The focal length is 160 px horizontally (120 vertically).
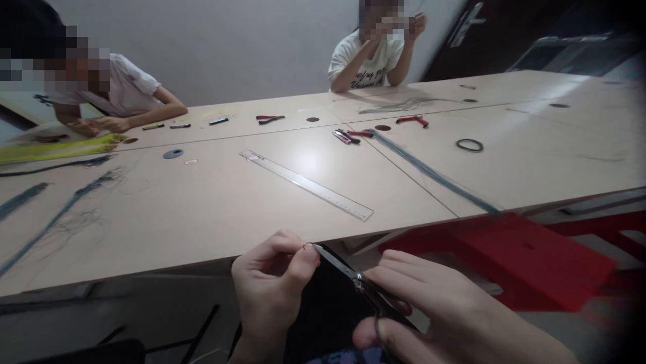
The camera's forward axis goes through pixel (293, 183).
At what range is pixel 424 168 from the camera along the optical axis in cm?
38.3

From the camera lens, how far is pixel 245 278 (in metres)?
0.125

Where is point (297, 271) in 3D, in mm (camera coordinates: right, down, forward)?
(3, 80, 109)

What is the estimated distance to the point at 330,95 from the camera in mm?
875

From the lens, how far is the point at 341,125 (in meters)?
0.588

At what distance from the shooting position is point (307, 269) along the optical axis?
0.110m

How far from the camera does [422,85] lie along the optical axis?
88.4 centimetres

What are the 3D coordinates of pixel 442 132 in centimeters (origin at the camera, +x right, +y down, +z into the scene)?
(47.5, -20.9, 50.4)

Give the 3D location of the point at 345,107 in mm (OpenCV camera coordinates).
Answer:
(237, -449, 720)

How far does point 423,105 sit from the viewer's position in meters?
0.680

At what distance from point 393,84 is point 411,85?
100 millimetres

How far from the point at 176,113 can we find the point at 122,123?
0.218 m

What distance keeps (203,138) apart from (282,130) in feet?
0.947

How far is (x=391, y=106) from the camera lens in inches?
27.35

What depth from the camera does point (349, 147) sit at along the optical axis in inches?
18.70
